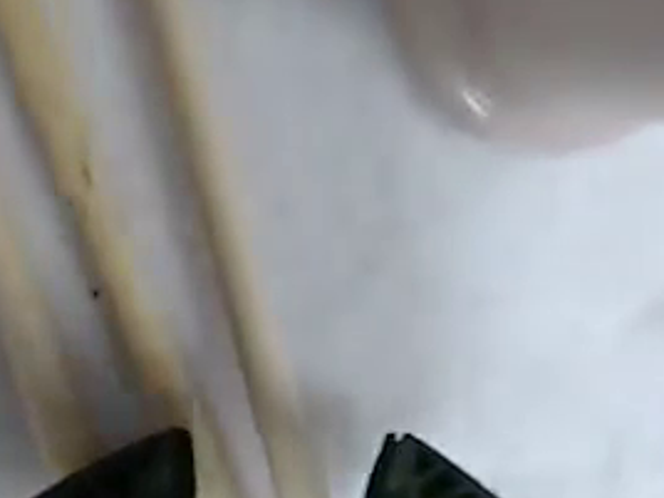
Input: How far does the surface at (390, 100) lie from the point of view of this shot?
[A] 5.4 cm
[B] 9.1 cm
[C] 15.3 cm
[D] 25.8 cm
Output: [C]
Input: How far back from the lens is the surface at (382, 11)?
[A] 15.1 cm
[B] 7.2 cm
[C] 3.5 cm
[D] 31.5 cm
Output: [A]
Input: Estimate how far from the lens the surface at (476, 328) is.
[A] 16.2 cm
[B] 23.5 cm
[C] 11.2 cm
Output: [A]
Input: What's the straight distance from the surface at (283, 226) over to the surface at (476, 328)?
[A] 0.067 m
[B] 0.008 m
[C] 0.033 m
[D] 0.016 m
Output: [C]
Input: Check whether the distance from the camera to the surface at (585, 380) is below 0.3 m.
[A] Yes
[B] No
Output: [A]
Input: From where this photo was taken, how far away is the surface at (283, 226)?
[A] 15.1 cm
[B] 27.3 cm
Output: [A]
